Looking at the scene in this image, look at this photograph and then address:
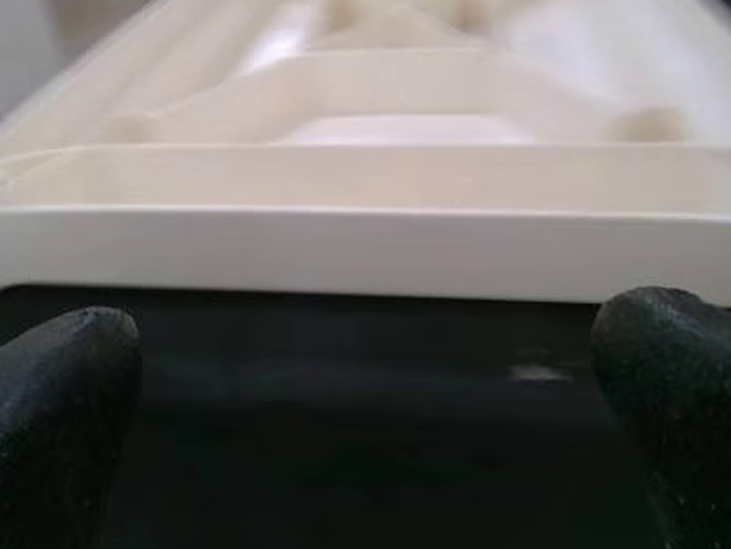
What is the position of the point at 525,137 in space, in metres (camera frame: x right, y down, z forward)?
(0.073, -0.062, 0.326)

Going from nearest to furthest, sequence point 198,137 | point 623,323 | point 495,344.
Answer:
point 623,323
point 495,344
point 198,137

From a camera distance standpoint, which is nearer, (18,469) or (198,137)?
(18,469)

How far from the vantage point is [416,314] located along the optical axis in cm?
22.8

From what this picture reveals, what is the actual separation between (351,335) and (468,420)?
0.046 m

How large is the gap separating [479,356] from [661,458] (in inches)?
4.92

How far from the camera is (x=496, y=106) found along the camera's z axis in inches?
13.55

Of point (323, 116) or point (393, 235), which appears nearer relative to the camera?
point (393, 235)

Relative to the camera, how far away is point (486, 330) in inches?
8.69

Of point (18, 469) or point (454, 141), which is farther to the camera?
point (454, 141)

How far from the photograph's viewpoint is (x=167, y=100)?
371 mm

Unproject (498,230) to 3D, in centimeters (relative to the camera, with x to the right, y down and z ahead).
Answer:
(4.1, -1.3, 22.0)

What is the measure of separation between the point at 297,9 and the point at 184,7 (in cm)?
8.0

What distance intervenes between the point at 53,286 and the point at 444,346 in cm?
14.1

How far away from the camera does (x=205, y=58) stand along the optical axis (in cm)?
42.8

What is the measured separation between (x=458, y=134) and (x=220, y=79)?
163 millimetres

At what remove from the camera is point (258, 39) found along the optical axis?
1.553 ft

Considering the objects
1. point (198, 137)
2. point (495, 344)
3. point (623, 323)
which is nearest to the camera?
point (623, 323)

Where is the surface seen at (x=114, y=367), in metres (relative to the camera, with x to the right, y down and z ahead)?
(-0.031, 0.012, 0.088)

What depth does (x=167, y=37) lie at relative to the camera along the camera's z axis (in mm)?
439

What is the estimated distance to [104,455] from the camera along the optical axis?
8.4 cm

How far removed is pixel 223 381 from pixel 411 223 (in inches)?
2.95

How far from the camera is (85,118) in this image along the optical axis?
1.098ft
